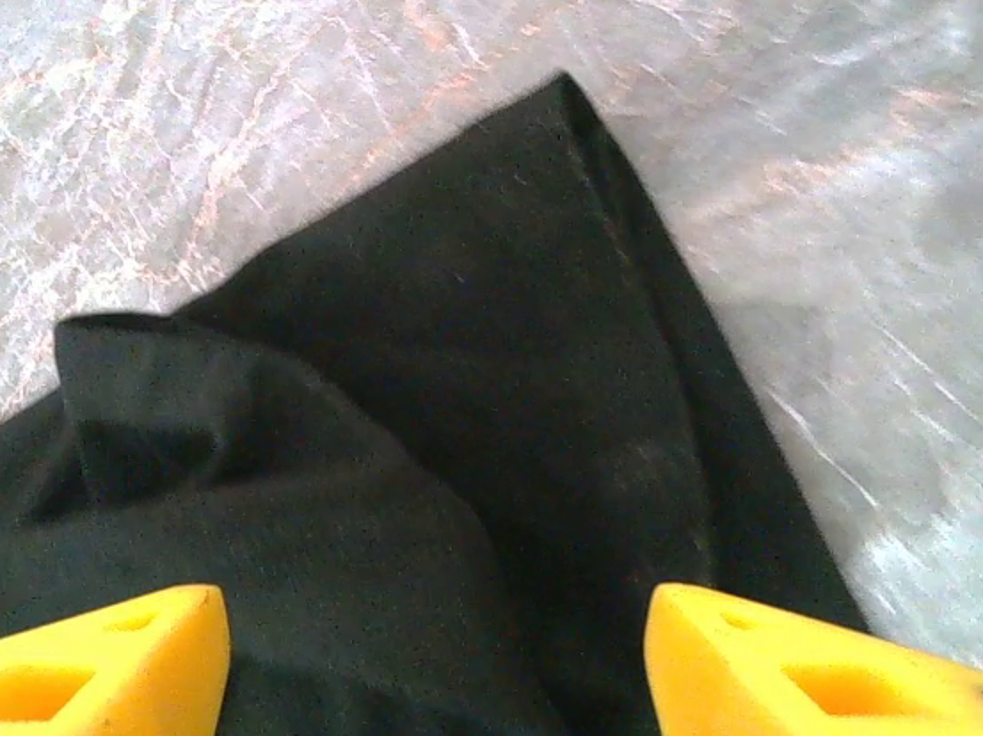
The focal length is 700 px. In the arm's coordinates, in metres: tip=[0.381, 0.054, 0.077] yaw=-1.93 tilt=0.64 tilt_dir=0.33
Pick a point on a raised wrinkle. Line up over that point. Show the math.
Raised wrinkle: at (125, 381)
Where the gripper would land: (484, 583)
Gap right in the image ~ -0.079 m
Gap up in the image ~ 0.031 m
Image right, in the arm's axes = (cos(yaw), sin(yaw)) = (cos(-1.93), sin(-1.93)) = (-0.352, -0.936)
Image up, in the arm's axes = (-sin(yaw), cos(yaw)) = (0.936, -0.352)
Move = gap right * image right + gap up * image up = -0.079 * (-0.352, -0.936) + 0.031 * (0.936, -0.352) = (0.057, 0.063) m
Goal = tip + move = (0.381, 0.054) + (0.057, 0.063) = (0.438, 0.117) m
Distance to move = sqrt(0.057**2 + 0.063**2) = 0.085 m
Lined up before the move (within 0.02 m)? 0.085 >= 0.02, so no
